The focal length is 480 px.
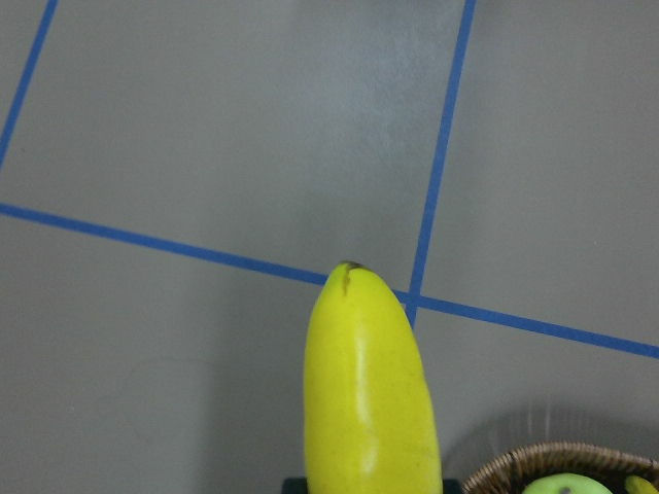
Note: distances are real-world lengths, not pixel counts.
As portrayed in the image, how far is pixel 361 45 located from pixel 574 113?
0.208 m

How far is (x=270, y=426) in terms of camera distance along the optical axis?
0.403m

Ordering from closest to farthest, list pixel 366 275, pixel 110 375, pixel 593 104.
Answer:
pixel 366 275
pixel 110 375
pixel 593 104

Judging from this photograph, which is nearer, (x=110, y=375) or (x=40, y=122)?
(x=110, y=375)

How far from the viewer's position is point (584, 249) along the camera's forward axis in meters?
0.419

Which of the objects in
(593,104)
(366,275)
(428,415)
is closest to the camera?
(428,415)

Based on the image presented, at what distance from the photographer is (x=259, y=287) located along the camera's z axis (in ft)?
1.382

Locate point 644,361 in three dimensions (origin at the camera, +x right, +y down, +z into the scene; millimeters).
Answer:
(268, 99, 404)

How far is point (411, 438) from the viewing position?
137mm

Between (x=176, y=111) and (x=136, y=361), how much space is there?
23.2 cm

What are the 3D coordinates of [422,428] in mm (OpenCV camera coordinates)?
(28, 55, 142)

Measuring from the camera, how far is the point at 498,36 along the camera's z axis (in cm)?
45.2

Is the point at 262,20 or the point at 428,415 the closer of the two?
the point at 428,415

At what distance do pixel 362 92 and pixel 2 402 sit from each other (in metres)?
0.425

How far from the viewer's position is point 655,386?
1.313 feet

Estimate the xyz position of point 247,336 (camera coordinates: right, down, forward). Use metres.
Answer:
(-0.072, 0.079, 0.415)

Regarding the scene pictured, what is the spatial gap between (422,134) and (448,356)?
0.661 feet

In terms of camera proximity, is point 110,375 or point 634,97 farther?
point 634,97

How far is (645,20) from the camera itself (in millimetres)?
451

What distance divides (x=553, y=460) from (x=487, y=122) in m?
0.290

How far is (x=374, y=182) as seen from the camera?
433mm

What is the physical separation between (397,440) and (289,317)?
11.30 inches

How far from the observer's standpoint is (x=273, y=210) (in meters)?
0.432
